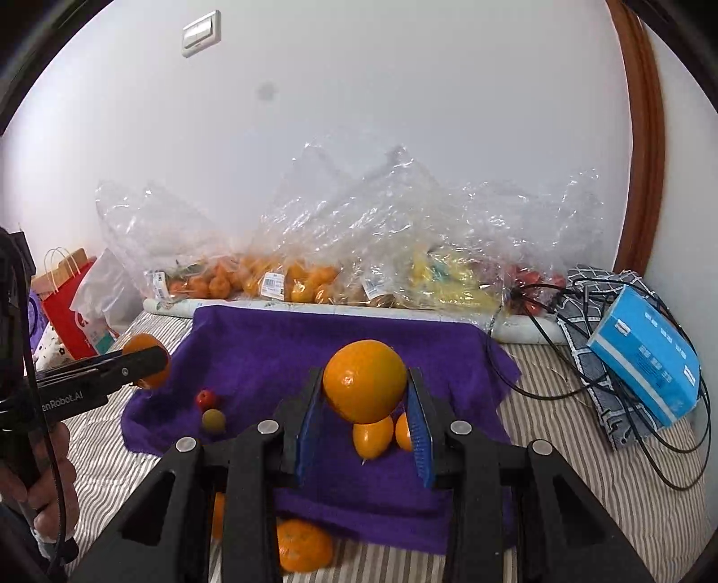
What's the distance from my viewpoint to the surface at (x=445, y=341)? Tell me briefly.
Maybe 0.278 meters.
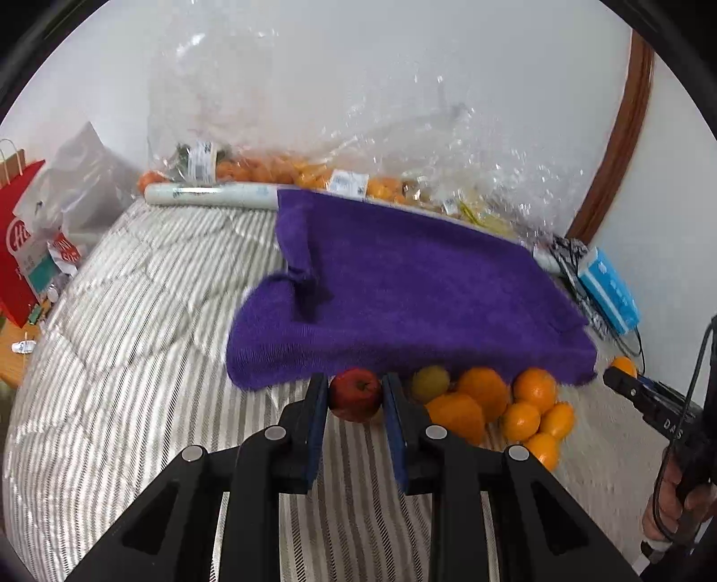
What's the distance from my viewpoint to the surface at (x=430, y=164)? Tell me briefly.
Maybe 0.378 meters.
